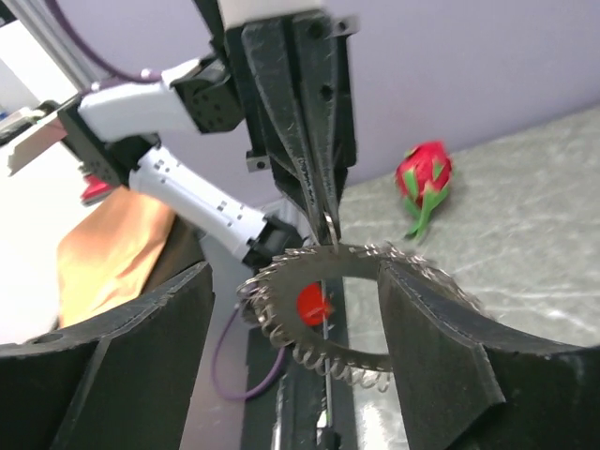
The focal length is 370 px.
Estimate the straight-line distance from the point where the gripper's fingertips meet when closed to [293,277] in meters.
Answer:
0.052

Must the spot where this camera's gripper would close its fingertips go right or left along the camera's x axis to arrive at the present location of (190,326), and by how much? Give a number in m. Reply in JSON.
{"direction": "left", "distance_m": 0.033}

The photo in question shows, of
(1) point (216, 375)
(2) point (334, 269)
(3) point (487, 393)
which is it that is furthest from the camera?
(1) point (216, 375)

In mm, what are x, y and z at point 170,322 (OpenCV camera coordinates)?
(-39, 28, 104)

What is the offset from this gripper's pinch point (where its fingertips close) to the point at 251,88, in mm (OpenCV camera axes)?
(-28, -101, 75)

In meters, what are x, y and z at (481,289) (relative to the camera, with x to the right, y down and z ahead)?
(0.242, 0.092, 0.508)

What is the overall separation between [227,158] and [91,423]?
30.36 inches

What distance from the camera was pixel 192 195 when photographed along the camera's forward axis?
512 millimetres

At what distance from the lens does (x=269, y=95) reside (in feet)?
0.675

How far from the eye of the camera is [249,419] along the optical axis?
495 mm

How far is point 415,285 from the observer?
0.367 feet

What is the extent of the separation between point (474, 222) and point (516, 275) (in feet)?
0.394

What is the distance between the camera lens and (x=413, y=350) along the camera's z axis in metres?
0.100

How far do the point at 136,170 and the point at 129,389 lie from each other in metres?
0.469

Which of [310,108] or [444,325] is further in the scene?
[310,108]

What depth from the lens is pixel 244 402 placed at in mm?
518

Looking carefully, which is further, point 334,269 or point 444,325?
point 334,269

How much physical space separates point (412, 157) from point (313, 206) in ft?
1.573

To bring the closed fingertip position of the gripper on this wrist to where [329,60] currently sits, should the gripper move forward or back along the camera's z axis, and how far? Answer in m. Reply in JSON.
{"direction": "forward", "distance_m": 0.055}

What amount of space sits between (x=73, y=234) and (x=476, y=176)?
961 mm

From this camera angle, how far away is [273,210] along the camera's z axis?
0.853 meters

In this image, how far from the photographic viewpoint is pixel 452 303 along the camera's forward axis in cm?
9.7

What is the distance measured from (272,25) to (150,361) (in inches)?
7.05

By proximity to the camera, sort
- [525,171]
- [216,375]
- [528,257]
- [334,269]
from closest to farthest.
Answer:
[334,269], [528,257], [216,375], [525,171]

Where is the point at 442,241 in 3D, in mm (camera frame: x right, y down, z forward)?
(218, 30, 595)

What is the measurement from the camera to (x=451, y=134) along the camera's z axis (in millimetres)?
759

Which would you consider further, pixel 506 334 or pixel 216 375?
pixel 216 375
